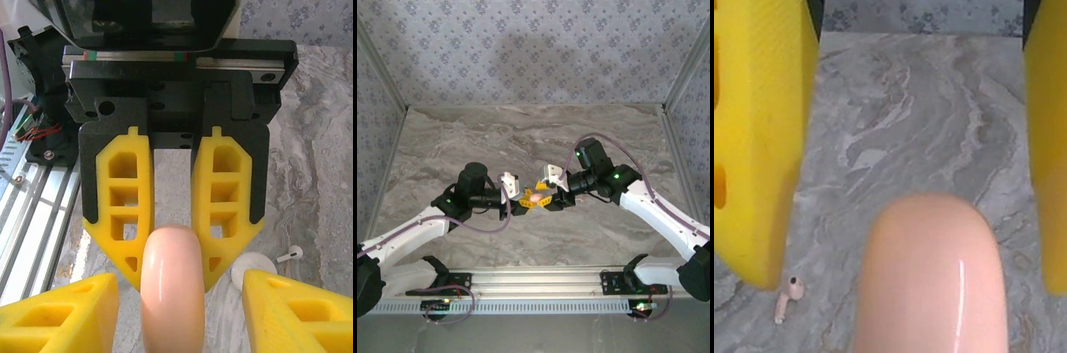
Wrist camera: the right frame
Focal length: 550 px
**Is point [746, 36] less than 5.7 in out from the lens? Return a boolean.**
True

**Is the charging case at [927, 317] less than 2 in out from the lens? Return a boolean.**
False

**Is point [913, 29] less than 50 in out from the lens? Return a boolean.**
True

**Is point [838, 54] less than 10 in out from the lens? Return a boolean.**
False

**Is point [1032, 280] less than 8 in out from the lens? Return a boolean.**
False

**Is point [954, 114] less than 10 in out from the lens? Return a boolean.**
False

